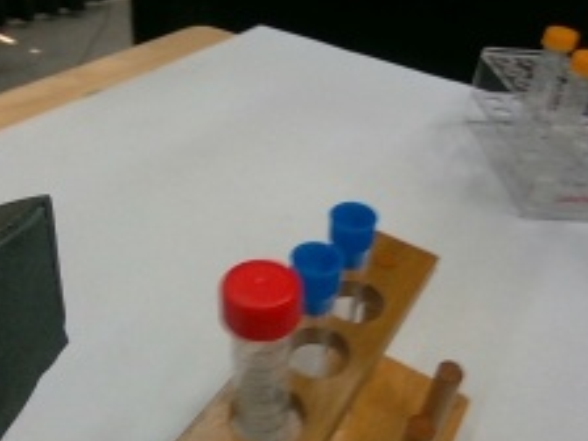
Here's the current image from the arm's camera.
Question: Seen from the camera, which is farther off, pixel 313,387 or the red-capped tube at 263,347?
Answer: Looks like pixel 313,387.

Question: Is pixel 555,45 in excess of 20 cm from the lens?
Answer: yes

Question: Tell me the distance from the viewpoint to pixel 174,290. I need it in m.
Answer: About 0.329 m.

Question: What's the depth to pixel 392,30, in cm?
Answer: 124.6 cm.

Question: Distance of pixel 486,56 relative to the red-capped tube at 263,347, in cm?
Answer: About 43.5 cm apart.

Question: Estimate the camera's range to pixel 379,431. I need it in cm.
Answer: It's 25.2 cm away.

